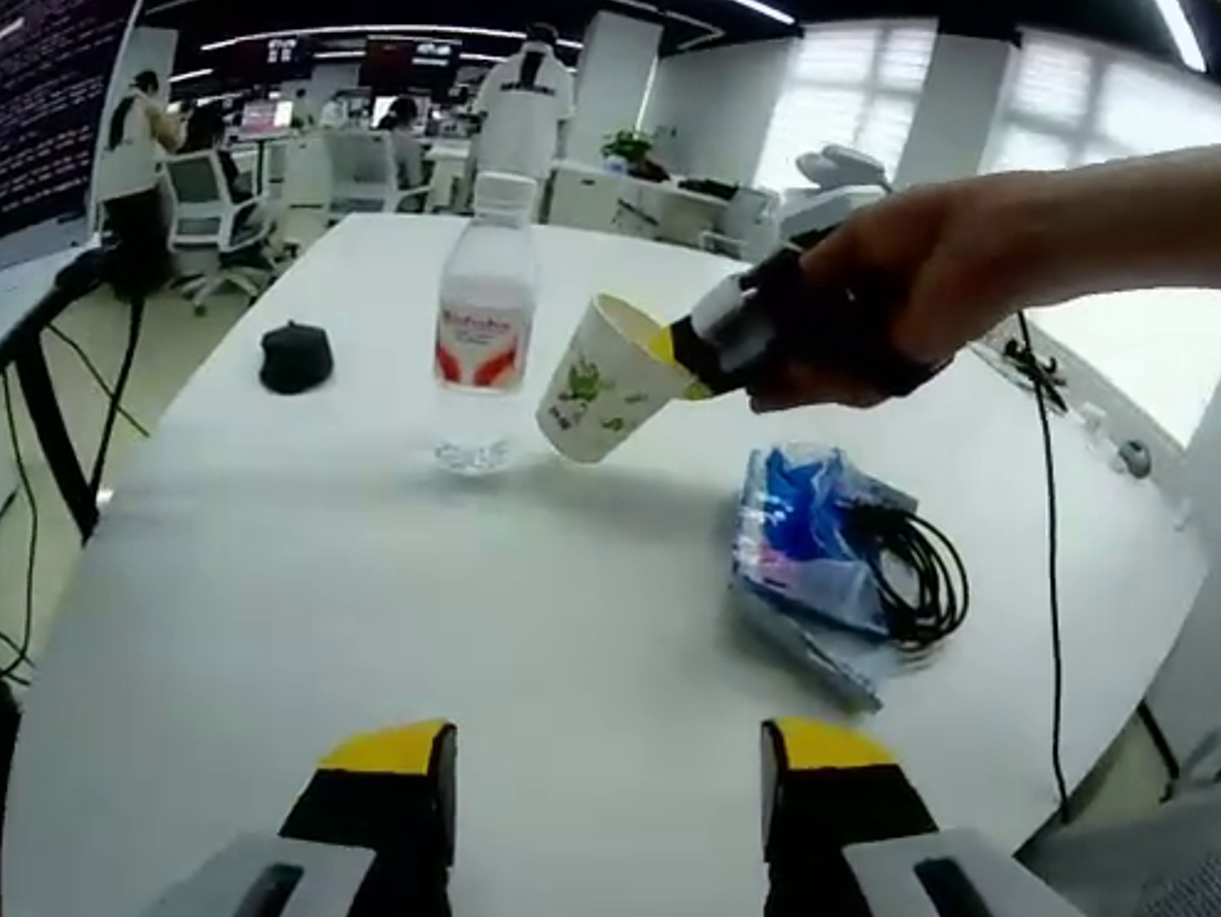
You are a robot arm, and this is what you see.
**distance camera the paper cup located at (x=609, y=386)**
Its depth is about 280 mm.

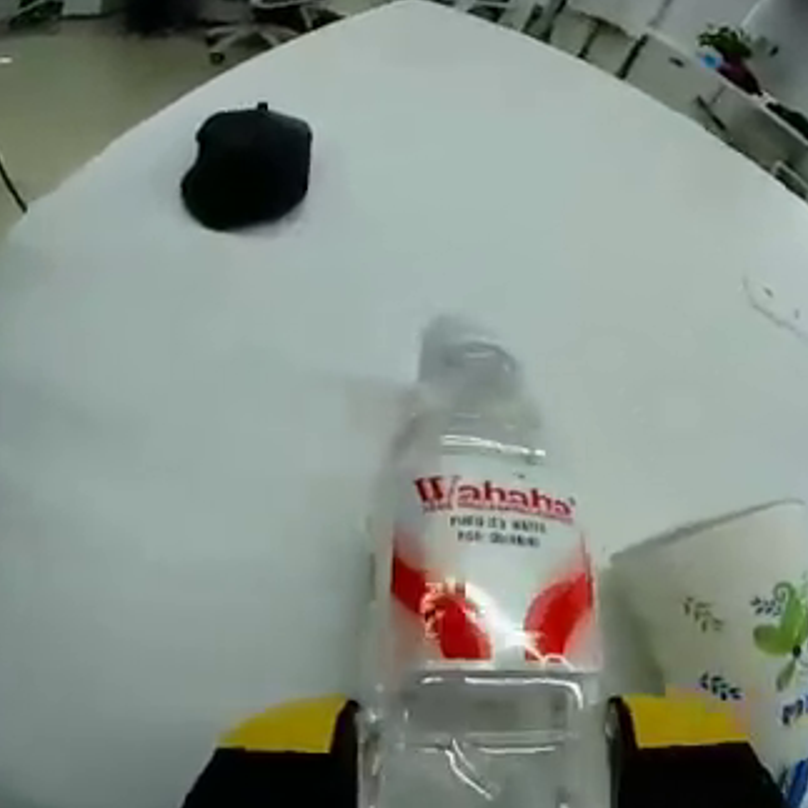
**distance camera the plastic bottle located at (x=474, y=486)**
Its depth is about 117 mm.

